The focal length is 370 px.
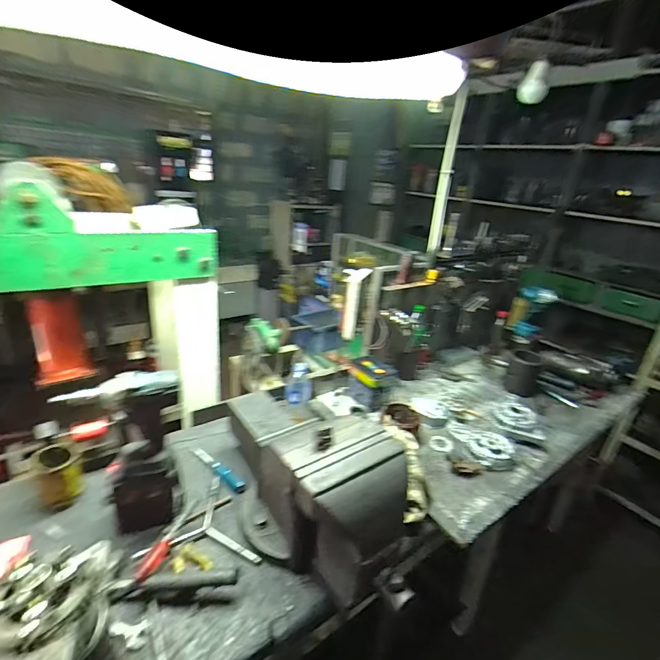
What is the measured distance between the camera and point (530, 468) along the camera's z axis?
1.007 m

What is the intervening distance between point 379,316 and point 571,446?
2.269ft

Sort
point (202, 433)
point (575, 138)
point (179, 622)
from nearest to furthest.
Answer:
1. point (179, 622)
2. point (202, 433)
3. point (575, 138)

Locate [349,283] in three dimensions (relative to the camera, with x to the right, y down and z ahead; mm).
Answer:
(54, -126, 1008)

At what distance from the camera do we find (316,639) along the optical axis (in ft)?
2.243

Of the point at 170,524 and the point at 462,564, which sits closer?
the point at 170,524

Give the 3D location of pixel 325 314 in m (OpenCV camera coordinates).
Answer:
(-0.021, -0.070, 1.701)

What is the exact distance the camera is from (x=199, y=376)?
112.6 cm

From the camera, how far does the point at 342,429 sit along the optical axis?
0.680 meters

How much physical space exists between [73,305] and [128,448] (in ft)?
1.717

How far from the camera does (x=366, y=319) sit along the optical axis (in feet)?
4.057

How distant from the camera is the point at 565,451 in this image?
42.96 inches

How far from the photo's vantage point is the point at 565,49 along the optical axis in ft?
3.198

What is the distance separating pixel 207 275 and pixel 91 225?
13.13 inches

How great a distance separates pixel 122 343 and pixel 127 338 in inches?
1.13

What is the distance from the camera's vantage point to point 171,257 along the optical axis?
97.5cm

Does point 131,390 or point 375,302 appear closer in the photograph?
point 131,390

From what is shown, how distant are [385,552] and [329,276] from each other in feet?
5.599

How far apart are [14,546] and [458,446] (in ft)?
3.252

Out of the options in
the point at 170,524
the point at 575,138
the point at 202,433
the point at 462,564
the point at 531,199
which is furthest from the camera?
the point at 531,199

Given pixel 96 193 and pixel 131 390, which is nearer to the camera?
pixel 131 390

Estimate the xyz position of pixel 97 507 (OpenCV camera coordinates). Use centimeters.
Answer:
(-48.6, 37.0, 77.9)

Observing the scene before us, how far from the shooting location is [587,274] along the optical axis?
2247 millimetres
